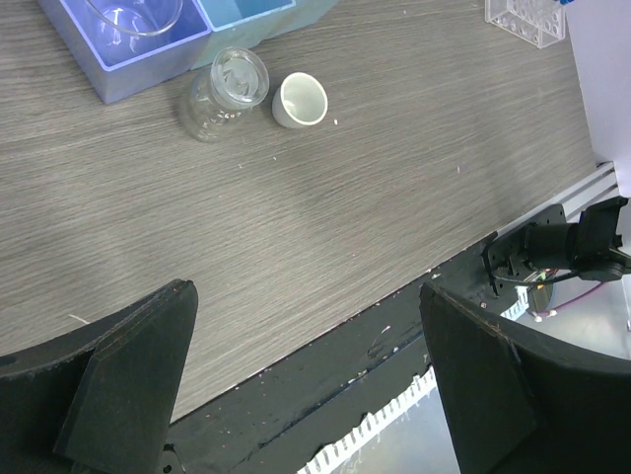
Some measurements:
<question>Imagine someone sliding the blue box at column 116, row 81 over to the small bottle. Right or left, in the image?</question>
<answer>right</answer>
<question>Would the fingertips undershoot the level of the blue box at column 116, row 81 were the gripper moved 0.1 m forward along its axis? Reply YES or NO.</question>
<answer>YES</answer>
